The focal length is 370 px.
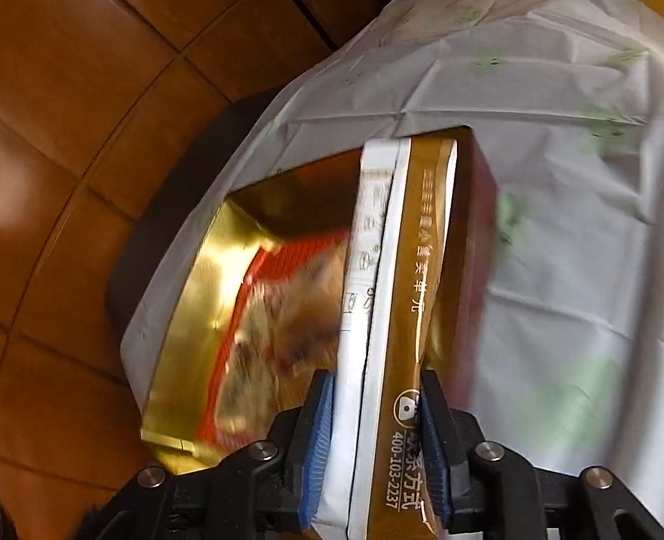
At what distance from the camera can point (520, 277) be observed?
20.6 cm

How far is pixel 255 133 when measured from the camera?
565 millimetres

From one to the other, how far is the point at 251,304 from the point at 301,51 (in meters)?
0.948

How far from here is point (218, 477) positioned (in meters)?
0.070

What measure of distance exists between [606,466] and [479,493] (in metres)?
0.135

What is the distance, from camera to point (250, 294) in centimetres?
34.7

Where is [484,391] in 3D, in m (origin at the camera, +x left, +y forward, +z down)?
(-0.086, 0.189, 0.069)

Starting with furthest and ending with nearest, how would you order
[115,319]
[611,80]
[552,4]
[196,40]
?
[196,40]
[115,319]
[552,4]
[611,80]

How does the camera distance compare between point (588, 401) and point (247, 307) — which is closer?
point (588, 401)

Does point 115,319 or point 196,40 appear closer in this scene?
point 115,319

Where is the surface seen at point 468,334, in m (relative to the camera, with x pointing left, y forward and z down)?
(-0.070, 0.179, 0.033)

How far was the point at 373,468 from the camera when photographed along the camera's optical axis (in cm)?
10.7

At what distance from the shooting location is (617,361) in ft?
0.495

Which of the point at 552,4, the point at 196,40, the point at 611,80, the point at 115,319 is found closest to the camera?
the point at 611,80

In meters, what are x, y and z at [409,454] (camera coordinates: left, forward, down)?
(-0.023, 0.105, 0.059)

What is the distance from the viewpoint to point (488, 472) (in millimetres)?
68

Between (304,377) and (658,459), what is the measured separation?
0.211 meters

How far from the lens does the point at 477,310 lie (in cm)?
19.7

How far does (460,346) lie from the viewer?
16.7cm

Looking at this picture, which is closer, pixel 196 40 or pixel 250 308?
pixel 250 308

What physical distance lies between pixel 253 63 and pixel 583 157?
3.070ft

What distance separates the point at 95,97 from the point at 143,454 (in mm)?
985

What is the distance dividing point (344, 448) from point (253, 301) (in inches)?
9.43
